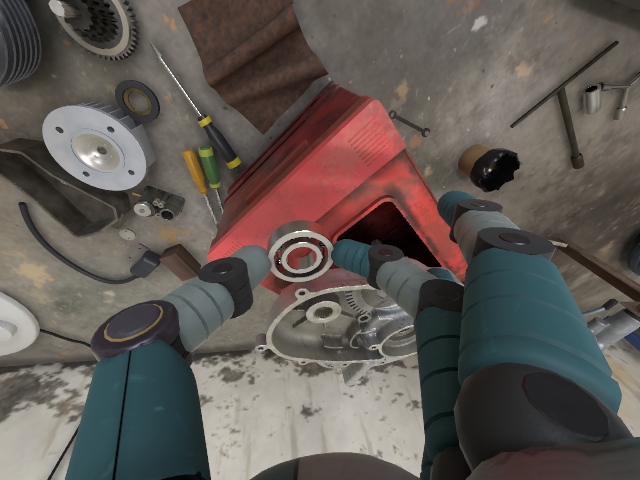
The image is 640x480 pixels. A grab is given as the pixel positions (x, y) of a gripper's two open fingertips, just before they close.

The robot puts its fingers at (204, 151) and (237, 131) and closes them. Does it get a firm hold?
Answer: No

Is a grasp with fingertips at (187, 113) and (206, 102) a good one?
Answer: Yes

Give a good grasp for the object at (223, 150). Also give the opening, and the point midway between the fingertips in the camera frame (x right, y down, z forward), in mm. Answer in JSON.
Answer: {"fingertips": [[191, 118], [212, 107]], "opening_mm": 40, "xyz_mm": [-184, -198, 369]}

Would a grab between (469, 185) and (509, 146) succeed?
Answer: Yes

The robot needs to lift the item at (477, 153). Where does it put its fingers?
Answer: [[471, 187], [507, 145]]

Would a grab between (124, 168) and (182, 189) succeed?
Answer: No

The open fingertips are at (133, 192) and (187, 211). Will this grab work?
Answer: Yes

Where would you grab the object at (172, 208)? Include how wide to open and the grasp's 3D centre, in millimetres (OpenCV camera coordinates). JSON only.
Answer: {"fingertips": [[142, 184], [176, 221]], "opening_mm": 82, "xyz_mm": [-288, -65, 428]}

